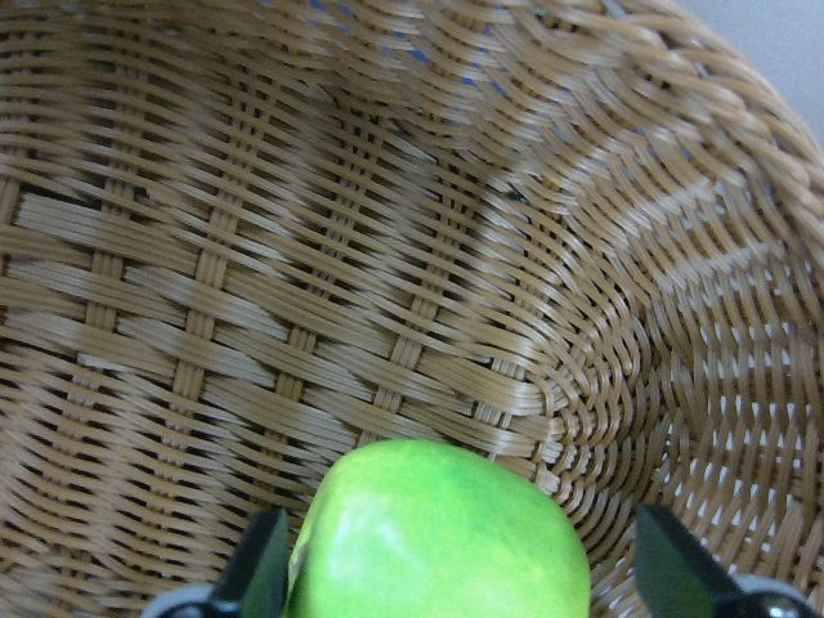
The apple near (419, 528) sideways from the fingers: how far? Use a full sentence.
In the left-right direction, the apple near (419, 528) is displaced from the claw by 0.011 meters to the left.
